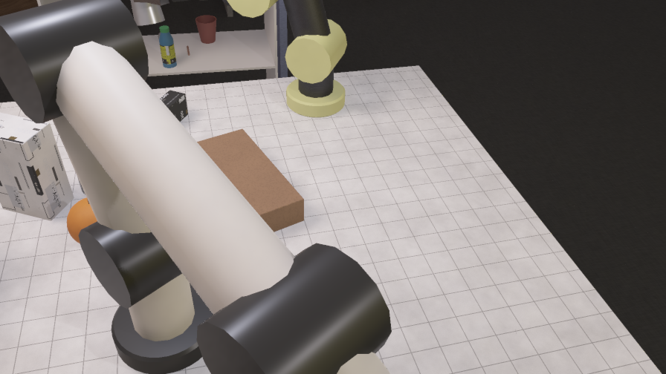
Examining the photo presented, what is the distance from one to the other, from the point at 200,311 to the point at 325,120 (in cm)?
56.4

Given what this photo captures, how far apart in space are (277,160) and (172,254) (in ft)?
2.103

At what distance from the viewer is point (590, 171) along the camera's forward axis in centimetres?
255.6

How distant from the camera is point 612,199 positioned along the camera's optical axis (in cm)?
240.7

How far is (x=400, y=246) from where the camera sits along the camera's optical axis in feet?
3.046

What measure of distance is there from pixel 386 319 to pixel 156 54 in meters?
1.803

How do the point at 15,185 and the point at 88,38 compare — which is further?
the point at 15,185

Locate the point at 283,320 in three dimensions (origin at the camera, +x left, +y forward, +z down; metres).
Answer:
(0.034, 0.396, 0.093)

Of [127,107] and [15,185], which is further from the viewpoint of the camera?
[15,185]

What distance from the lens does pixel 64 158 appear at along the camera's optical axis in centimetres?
107.4

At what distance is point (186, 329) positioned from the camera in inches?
29.31

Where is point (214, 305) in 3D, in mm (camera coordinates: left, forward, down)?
(92, 440, 92)

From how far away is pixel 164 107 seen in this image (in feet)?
1.732

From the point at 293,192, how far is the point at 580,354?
1.610 ft

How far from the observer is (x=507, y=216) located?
0.997 m

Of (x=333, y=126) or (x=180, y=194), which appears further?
(x=333, y=126)

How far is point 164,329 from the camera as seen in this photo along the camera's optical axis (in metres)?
0.718
